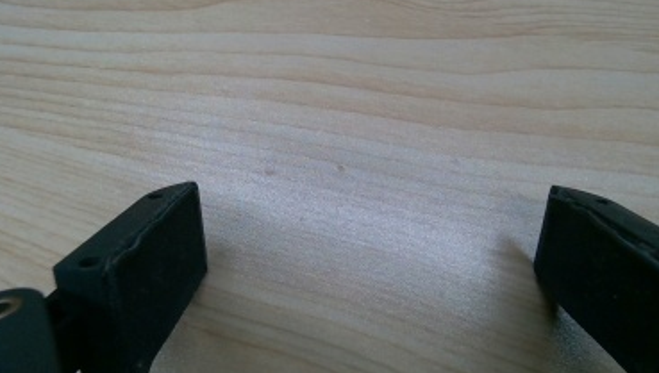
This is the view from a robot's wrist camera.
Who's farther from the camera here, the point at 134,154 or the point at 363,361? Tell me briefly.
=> The point at 134,154 is deeper.
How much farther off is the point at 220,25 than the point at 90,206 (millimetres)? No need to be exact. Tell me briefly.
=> The point at 220,25 is farther by 32 millimeters.
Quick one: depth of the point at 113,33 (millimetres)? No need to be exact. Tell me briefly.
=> Close to 139 millimeters.
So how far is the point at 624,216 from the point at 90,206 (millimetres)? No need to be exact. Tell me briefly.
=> 127 millimeters
